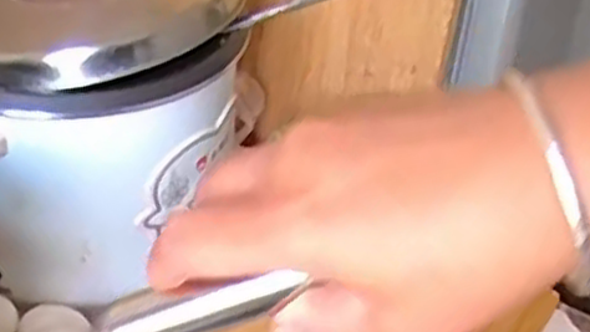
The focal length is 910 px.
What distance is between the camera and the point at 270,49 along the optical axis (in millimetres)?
869

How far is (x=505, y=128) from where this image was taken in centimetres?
23.5

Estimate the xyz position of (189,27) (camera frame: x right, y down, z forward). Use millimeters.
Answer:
(-77, -101, 667)

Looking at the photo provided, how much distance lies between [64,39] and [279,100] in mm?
268

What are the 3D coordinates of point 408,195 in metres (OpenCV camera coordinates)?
(0.029, 0.008, 0.232)

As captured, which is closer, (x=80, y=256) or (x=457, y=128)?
(x=457, y=128)

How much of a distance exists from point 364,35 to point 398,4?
0.051 m

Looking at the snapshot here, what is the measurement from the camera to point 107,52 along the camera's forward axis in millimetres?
645

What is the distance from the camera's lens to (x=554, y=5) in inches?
53.97

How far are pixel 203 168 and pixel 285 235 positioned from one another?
1.539 ft

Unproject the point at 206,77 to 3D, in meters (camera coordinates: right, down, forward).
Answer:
(-0.067, -0.066, 0.685)

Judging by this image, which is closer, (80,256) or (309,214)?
(309,214)

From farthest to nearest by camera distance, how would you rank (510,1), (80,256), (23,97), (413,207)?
(510,1) > (80,256) > (23,97) > (413,207)

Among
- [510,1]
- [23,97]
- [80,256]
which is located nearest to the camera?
[23,97]

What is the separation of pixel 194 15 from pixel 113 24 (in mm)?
60

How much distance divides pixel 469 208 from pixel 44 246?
1.638 feet

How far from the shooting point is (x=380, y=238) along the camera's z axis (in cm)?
23.3

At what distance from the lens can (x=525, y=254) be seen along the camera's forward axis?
0.763 feet

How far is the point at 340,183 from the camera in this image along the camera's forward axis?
236 mm

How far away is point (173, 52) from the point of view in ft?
2.186

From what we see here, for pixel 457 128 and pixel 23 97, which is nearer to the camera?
pixel 457 128

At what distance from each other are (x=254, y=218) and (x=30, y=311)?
0.492 metres

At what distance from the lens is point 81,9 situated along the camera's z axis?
0.680 metres
